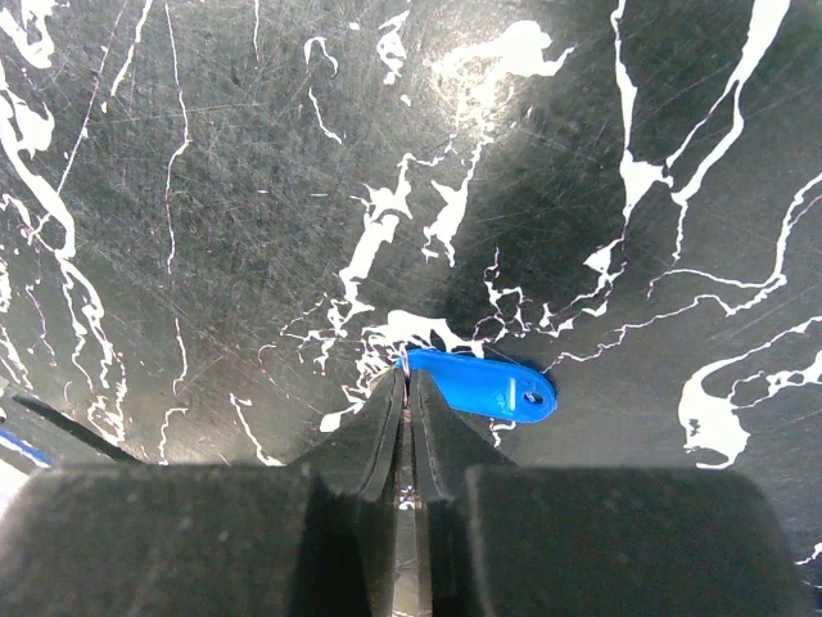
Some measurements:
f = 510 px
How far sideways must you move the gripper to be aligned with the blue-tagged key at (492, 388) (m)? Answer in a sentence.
The lateral offset of the blue-tagged key at (492, 388) from the gripper fingertips is 0.025 meters right.
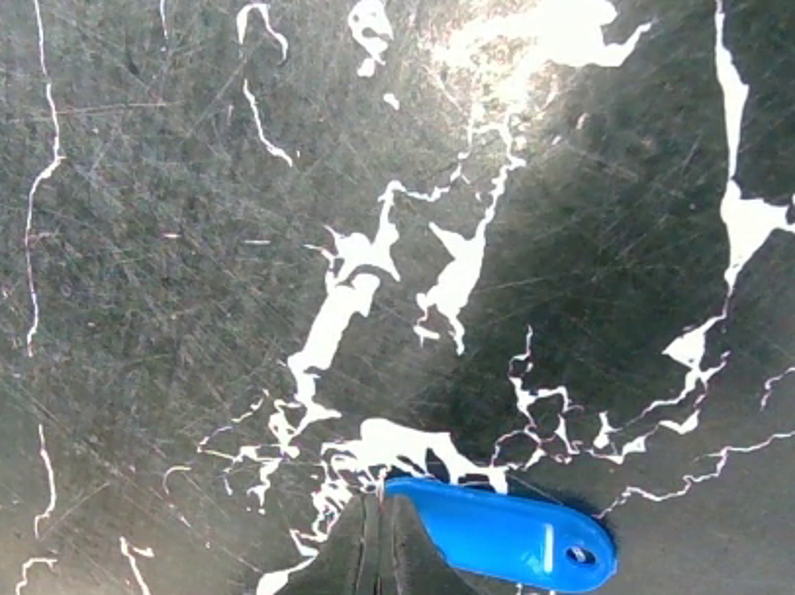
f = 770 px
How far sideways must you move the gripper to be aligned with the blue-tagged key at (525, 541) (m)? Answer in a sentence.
The lateral offset of the blue-tagged key at (525, 541) from the gripper fingertips is 0.028 meters right.
